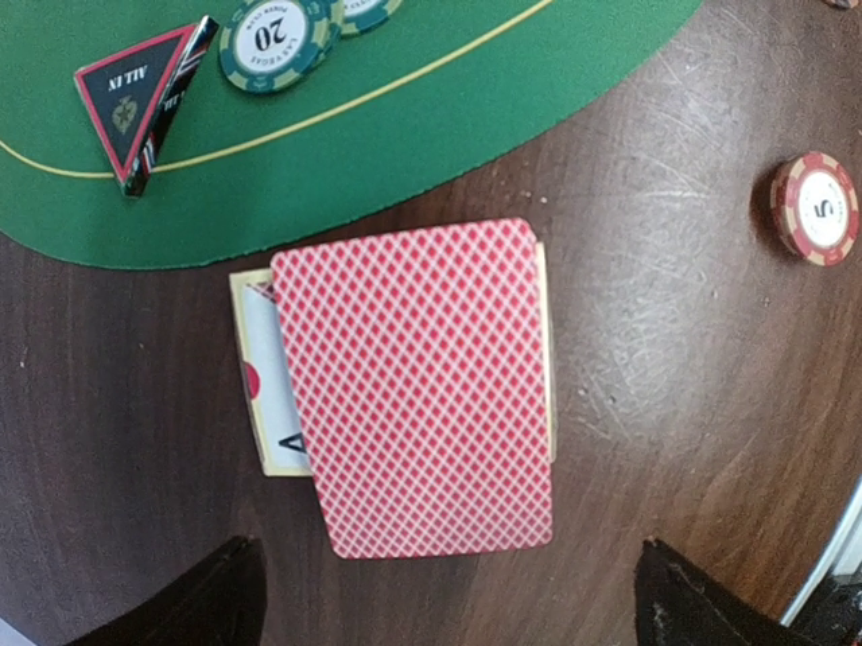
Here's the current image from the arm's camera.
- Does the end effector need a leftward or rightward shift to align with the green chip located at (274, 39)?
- That's left.
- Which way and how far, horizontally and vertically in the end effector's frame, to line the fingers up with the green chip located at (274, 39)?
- Go 2.2 inches left and 4.9 inches up.
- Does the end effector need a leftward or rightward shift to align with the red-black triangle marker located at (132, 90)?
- That's left.
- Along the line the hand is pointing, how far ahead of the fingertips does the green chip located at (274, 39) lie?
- About 3.2 inches, forward only.
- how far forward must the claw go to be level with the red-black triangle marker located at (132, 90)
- Around 3.1 inches to go.
